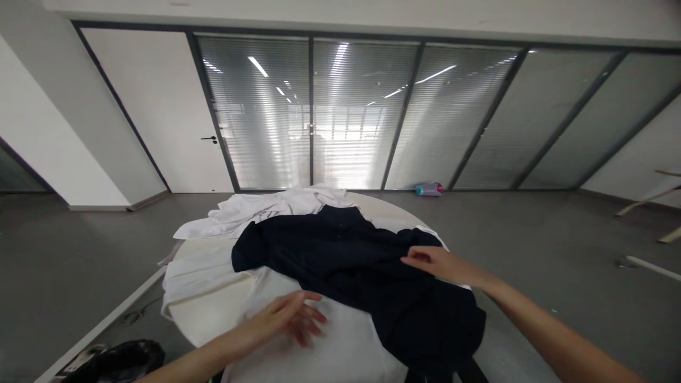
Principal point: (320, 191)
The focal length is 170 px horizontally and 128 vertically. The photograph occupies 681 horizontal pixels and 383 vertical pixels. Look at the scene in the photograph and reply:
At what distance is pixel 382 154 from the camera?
2329 millimetres

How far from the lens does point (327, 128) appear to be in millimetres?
5559

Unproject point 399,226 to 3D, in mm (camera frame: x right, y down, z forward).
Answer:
(267, 156, 571)

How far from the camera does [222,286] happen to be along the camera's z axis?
36.7 centimetres

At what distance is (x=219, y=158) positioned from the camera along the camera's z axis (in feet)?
7.029

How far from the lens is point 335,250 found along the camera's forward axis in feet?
1.394

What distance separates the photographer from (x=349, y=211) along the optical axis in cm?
62.9

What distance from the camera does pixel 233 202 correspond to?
0.671m

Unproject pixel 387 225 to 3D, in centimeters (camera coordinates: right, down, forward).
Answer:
(22.8, 15.2, 57.8)

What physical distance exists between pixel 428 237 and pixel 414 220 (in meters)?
0.132

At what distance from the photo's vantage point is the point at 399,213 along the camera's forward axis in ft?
2.220

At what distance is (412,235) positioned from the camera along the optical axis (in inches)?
20.12

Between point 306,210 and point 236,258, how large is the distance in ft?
0.920

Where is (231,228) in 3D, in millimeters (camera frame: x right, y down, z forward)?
(-297, 163, 558)
